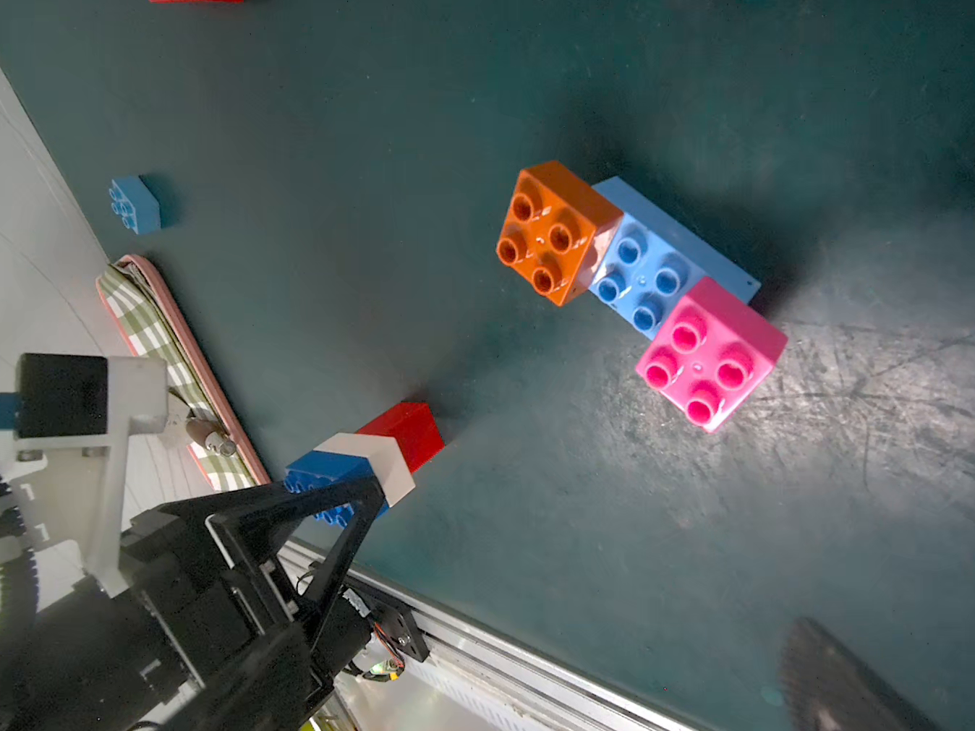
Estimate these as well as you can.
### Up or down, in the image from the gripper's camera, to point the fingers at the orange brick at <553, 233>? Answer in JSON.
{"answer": "up"}

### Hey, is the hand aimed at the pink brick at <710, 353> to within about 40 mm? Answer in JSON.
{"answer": false}

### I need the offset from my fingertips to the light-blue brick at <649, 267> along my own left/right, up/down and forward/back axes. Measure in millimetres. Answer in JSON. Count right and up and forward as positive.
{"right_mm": 41, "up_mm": 45, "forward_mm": 104}

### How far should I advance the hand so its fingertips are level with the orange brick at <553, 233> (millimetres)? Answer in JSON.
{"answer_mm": 98}

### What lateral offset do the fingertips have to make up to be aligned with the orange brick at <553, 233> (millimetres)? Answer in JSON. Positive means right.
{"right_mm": 7}

